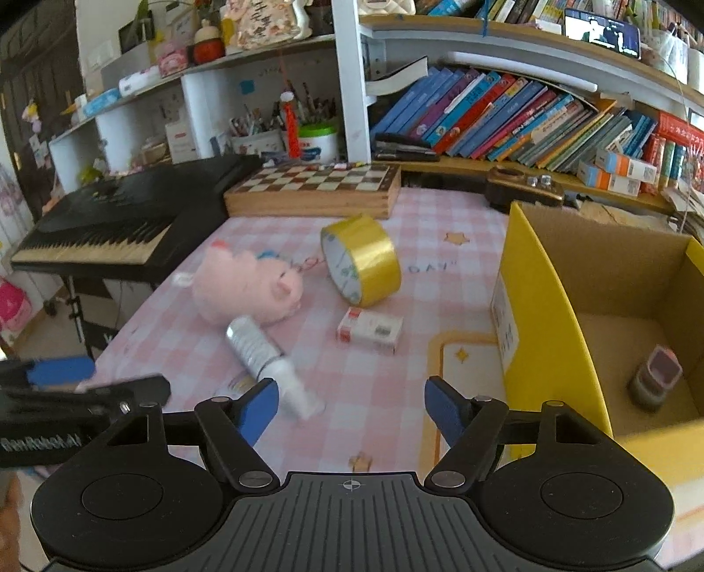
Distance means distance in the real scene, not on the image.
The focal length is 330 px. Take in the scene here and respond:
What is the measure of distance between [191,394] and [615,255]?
0.423 metres

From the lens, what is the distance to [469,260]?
15.27 inches

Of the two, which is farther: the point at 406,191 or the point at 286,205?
the point at 406,191

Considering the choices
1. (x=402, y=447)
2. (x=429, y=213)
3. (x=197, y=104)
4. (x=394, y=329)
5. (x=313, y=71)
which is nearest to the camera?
(x=402, y=447)

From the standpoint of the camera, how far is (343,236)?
0.294 m

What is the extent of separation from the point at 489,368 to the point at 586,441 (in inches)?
8.28

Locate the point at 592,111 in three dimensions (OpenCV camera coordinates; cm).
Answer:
(48.3, -39.2, 44.7)

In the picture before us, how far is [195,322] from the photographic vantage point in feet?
1.105

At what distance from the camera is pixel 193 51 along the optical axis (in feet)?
1.752

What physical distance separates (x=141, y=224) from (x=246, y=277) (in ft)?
1.423

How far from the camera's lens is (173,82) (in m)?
0.639

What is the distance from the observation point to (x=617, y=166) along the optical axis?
44.7 cm

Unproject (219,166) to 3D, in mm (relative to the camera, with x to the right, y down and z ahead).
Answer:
(-284, -292, 613)

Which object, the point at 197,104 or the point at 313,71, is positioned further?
the point at 313,71

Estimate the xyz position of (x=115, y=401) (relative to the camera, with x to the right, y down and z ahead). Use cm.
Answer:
(-10.5, 4.3, 11.2)

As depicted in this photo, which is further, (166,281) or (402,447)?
(166,281)

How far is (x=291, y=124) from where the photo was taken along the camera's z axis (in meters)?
0.568

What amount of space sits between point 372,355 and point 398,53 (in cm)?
73.8

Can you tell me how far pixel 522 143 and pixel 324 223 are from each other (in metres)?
0.440

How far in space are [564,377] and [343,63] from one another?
22.20 inches

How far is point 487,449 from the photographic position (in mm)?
65

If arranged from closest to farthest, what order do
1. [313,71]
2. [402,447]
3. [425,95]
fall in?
[402,447] < [425,95] < [313,71]

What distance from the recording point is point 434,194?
0.553 metres
